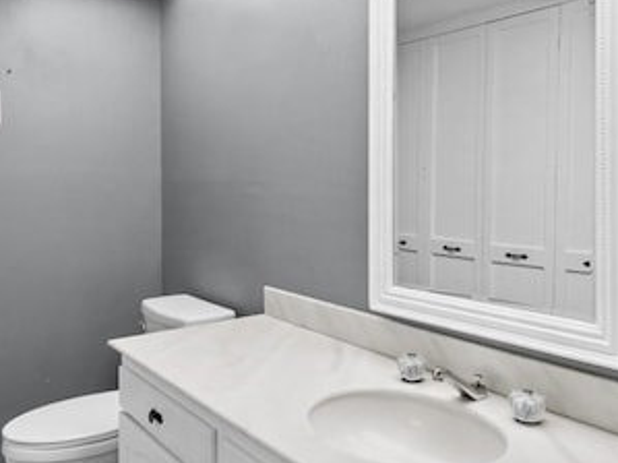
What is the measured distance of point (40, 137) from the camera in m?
2.63

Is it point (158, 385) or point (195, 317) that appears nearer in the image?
point (158, 385)

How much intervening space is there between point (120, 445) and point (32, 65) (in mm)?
1636

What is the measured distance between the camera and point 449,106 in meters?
1.51

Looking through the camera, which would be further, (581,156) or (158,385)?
(158,385)

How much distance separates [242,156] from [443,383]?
119cm

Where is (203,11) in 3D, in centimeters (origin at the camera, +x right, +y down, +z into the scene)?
(-45, -93, 253)

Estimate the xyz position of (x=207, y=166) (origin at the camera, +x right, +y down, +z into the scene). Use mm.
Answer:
(-426, -278, 2564)

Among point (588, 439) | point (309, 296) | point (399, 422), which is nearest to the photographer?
point (588, 439)

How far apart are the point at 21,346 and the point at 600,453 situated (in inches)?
90.7

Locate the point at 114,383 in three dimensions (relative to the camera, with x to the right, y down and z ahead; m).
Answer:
(-0.90, 0.69, 2.90)

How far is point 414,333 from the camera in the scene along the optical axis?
163 cm

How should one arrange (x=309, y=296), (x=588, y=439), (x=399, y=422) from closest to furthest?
(x=588, y=439) < (x=399, y=422) < (x=309, y=296)

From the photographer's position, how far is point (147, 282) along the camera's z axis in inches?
116

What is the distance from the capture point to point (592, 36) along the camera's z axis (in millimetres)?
1190

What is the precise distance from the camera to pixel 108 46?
277cm

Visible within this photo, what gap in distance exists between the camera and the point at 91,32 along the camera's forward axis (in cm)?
272

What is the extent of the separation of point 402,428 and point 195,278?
57.0 inches

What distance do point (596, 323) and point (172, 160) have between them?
6.79 feet

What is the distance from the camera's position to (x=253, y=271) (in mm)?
2286

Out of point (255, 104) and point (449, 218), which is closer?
point (449, 218)

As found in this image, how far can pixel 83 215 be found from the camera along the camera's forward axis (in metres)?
2.76

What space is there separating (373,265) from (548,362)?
1.76ft
